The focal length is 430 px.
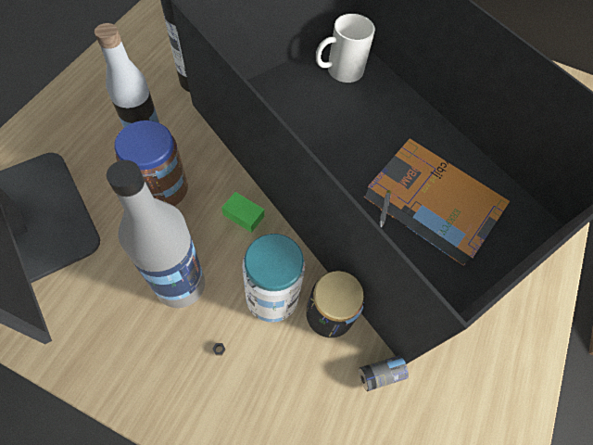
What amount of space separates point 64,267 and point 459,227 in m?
0.625

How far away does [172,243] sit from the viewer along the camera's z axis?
1.572 feet

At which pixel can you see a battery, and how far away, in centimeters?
(384, 373), 58.5 centimeters

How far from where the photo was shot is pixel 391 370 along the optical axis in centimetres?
58.7

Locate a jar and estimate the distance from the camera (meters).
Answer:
(272, 276), 0.515 meters

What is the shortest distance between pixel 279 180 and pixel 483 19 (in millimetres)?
412

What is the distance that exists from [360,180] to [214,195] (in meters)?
0.260

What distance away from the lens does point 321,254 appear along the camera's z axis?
66.3 centimetres

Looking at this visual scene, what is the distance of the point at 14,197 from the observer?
2.290 feet

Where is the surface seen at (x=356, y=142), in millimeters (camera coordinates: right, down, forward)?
(113, -151, 807)

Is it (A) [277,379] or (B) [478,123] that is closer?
(A) [277,379]

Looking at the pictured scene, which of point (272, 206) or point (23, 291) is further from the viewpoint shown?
point (272, 206)

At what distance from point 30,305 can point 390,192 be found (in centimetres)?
52.9

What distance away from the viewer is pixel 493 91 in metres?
0.728

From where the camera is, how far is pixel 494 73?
2.326ft

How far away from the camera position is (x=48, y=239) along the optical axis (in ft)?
2.190

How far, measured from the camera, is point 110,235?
27.12 inches

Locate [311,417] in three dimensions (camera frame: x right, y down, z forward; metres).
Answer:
(0.021, 0.266, 0.583)

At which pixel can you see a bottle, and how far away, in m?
[156,238], 0.462 m
